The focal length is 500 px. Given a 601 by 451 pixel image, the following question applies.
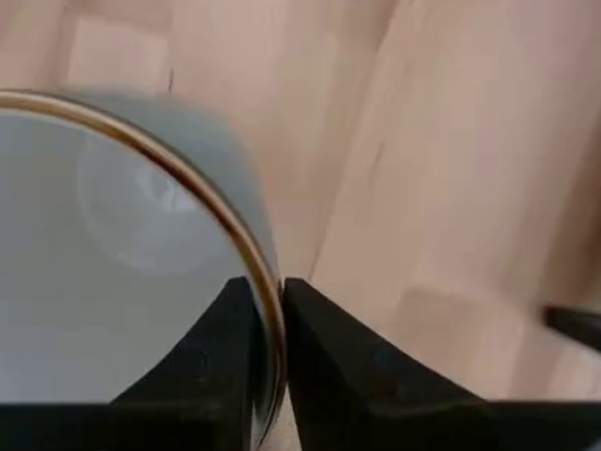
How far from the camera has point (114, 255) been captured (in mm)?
149

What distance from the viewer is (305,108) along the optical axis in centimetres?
23.1

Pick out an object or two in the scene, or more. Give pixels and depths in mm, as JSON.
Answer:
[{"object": "teal mug", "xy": [29, 264], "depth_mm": 127}]

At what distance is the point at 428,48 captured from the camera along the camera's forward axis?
0.235 metres

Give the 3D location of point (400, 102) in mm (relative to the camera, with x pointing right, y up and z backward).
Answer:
(46, 58, -239)

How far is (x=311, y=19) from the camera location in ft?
0.729

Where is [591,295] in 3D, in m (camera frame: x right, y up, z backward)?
(0.147, -0.036, -0.280)

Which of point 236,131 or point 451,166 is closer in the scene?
point 236,131

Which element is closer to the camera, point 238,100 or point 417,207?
point 238,100

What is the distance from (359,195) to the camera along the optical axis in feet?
0.804

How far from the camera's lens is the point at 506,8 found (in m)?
0.238

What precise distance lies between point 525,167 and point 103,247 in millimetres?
205

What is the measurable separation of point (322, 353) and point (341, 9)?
18.8cm

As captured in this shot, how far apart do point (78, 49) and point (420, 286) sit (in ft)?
0.653

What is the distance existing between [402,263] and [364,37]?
0.110 metres

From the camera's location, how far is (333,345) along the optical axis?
7.5 cm

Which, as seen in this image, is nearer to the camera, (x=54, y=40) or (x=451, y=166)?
(x=54, y=40)

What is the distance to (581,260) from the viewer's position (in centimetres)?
27.5
